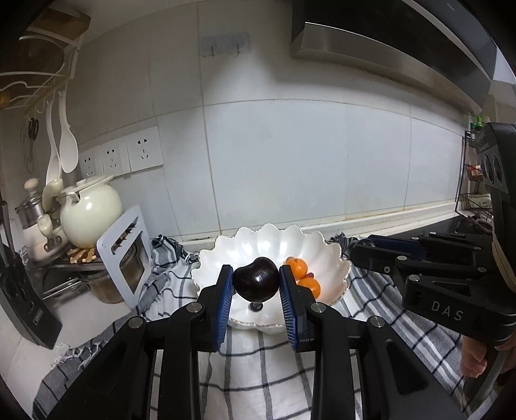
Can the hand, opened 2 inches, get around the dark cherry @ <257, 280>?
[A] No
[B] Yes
[B]
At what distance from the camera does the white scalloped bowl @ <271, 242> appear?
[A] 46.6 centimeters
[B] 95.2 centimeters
[A]
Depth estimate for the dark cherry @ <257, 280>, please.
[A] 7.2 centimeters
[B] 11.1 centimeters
[B]
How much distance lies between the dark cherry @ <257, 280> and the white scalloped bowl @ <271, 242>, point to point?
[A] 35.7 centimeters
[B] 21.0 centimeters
[A]
